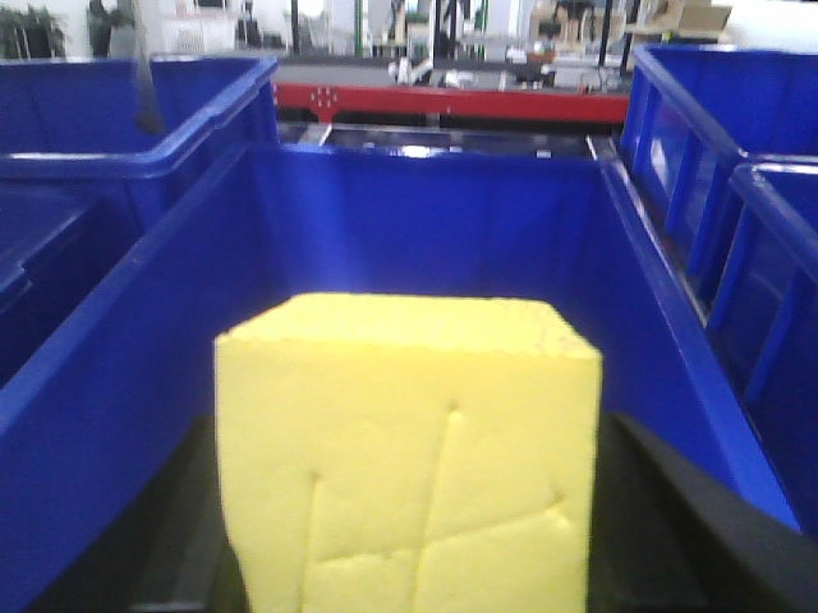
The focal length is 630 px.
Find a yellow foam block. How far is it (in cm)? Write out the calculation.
Pixel: (407, 437)
Edge pixels: (219, 453), (594, 453)
Apparent span = 594 - 219 = 375 px
Real span ≈ 5.1 cm
Distance = focal length · real span / apparent span = 630 · 5.1 / 375 = 8.6 cm
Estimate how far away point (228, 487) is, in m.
0.09
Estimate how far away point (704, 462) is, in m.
0.29
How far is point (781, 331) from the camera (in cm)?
46.0
